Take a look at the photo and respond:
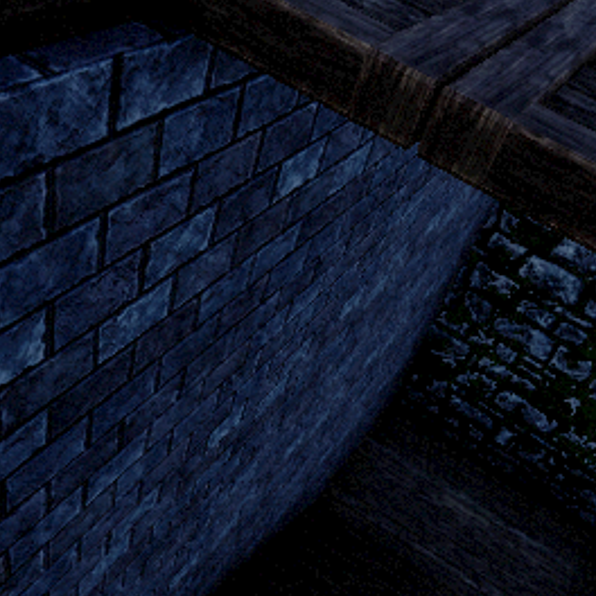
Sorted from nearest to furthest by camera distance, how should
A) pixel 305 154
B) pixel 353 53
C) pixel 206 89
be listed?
pixel 353 53, pixel 206 89, pixel 305 154

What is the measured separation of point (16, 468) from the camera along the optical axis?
205 cm

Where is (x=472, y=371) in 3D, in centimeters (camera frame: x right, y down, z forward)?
(249, 111, 1029)

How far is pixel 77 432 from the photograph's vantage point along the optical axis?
2284 mm

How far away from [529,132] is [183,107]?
88 centimetres

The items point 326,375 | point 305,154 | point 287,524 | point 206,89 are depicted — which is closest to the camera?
point 206,89

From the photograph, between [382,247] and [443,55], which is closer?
[443,55]

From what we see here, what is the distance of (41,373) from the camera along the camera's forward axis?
1937mm

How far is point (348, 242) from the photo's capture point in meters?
4.05

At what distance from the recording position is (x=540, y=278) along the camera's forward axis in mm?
9265

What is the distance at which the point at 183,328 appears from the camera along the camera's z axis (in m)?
2.64

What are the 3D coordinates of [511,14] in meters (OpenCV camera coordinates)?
(0.56, -0.71, 2.09)

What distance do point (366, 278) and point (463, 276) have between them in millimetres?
5144

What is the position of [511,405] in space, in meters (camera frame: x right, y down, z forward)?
(3.04, 1.58, 10.19)

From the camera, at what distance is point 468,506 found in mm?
10032

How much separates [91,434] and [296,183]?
1242 mm

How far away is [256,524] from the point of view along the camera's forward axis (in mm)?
6226

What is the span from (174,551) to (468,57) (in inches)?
132

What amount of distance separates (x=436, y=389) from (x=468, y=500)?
5.59ft

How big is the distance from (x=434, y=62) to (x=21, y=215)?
36.5 inches

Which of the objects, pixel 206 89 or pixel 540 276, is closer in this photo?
pixel 206 89

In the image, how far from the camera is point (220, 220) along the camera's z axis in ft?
8.11
